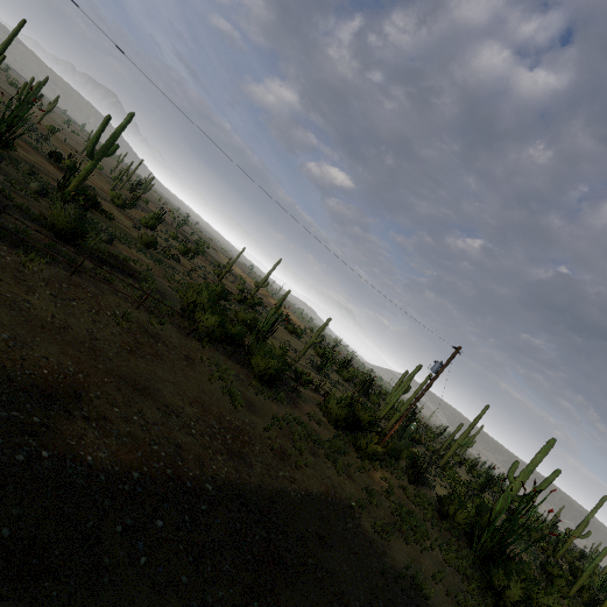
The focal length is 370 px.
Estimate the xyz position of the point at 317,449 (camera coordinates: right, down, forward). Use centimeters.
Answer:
(63, 636, 1610)

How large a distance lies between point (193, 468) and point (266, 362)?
9.58 m

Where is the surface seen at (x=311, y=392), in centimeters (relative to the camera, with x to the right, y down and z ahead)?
(61, 626, 2605)

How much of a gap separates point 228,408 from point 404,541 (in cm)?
857

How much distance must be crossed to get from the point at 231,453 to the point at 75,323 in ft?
18.0

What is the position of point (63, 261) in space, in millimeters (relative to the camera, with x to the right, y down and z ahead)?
(-8685, -1490, 13736)

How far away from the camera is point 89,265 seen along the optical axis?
1553 centimetres

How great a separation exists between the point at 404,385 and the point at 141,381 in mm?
27116

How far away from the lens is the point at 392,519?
15260 millimetres

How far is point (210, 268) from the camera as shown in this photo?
7747 centimetres

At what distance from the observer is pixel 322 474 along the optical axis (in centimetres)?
1390

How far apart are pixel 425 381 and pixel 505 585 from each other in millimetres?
18695

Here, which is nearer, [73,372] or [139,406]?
[73,372]

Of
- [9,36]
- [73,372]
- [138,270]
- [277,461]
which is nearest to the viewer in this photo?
[73,372]

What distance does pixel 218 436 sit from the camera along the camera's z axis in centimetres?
1046

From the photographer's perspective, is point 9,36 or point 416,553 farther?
point 9,36

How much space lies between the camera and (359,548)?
10.8m

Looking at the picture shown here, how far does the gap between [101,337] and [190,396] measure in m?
3.04

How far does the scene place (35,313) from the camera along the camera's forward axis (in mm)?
9060

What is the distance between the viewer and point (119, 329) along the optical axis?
39.0 ft

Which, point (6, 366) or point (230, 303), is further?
point (230, 303)

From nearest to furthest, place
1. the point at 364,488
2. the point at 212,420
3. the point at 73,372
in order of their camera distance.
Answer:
the point at 73,372
the point at 212,420
the point at 364,488

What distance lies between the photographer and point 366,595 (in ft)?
28.5
